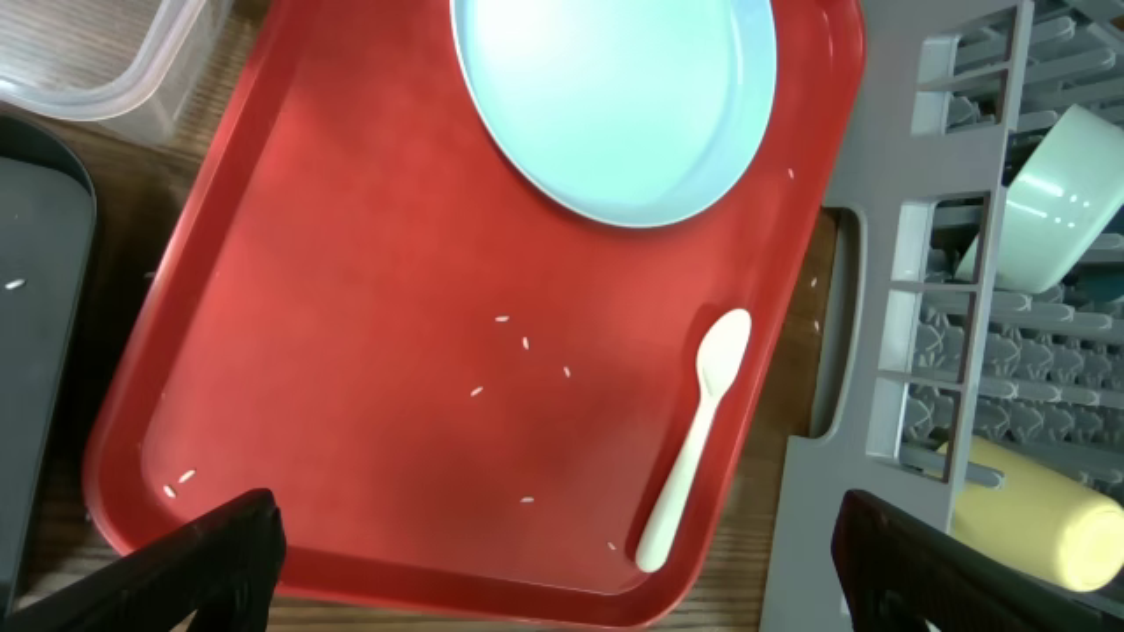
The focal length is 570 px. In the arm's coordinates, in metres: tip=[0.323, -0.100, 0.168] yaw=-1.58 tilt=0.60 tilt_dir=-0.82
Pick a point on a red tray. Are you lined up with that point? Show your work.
Red tray: pixel (369, 237)
Where the gripper would land, going straight down: (385, 370)
Offset right in the image ≈ -0.007 m
Offset up in the image ≈ 0.059 m
Image right, in the arm's axes = (cos(yaw), sin(yaw)) = (cos(-1.58), sin(-1.58)) = (-0.009, -1.000)
Image up, in the arm's axes = (-sin(yaw), cos(yaw)) = (1.000, -0.009)
Move = offset right × image right + offset up × image up = -0.007 × (-0.009, -1.000) + 0.059 × (1.000, -0.009) = (0.059, 0.006) m
Goal = tip + move = (0.323, -0.100) + (0.059, 0.006) = (0.382, -0.094) m
Distance to move = √(0.059² + 0.006²) = 0.059 m
Lined up (within 0.02 m)? 0.059 ≥ 0.02, so no
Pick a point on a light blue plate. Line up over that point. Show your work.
Light blue plate: pixel (622, 86)
Where the gripper would land, going straight down: (385, 370)
Offset right in the image ≈ 0.119 m
Offset up in the image ≈ 0.142 m
Image right, in the arm's axes = (cos(yaw), sin(yaw)) = (cos(-1.58), sin(-1.58)) = (-0.009, -1.000)
Image up, in the arm's axes = (-sin(yaw), cos(yaw)) = (1.000, -0.009)
Move = offset right × image right + offset up × image up = 0.119 × (-0.009, -1.000) + 0.142 × (1.000, -0.009) = (0.141, -0.120) m
Goal = tip + move = (0.323, -0.100) + (0.141, -0.120) = (0.464, -0.220) m
Distance to move = √(0.141² + (-0.120)²) = 0.185 m
Lined up before moving (within 0.02 m)? 0.185 ≥ 0.02, so no
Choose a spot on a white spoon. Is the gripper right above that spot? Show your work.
White spoon: pixel (724, 344)
Where the gripper would land, going straight down: (385, 370)
Offset right in the image ≈ 0.189 m
Offset up in the image ≈ 0.006 m
Image right, in the arm's axes = (cos(yaw), sin(yaw)) = (cos(-1.58), sin(-1.58)) = (-0.009, -1.000)
Image up, in the arm's axes = (-sin(yaw), cos(yaw)) = (1.000, -0.009)
Move = offset right × image right + offset up × image up = 0.189 × (-0.009, -1.000) + 0.006 × (1.000, -0.009) = (0.004, -0.189) m
Goal = tip + move = (0.323, -0.100) + (0.004, -0.189) = (0.327, -0.289) m
Distance to move = √(0.004² + (-0.189)²) = 0.189 m
Lined up (within 0.02 m)? 0.189 ≥ 0.02, so no
